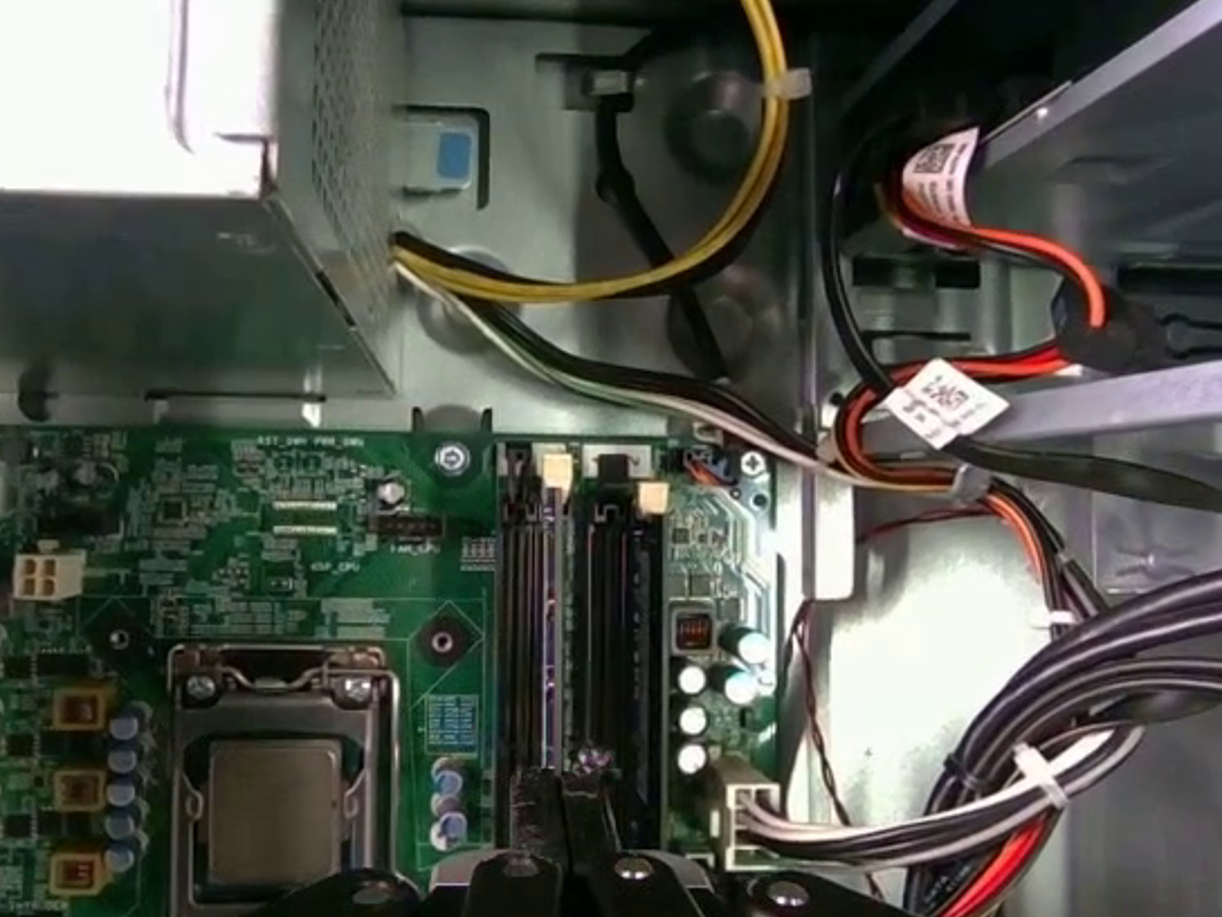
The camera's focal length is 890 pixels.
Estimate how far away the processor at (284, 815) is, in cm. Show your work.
True span ≈ 3.1 cm
Edge pixels: (205, 815), (342, 815)
Span in the image = 342 − 205 = 137 px
Depth = focal length × true span ÷ span in the image = 890 × 3.1 ÷ 137 = 20.1 cm
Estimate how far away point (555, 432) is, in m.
0.23
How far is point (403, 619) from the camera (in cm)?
21.2
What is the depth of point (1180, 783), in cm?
23.8
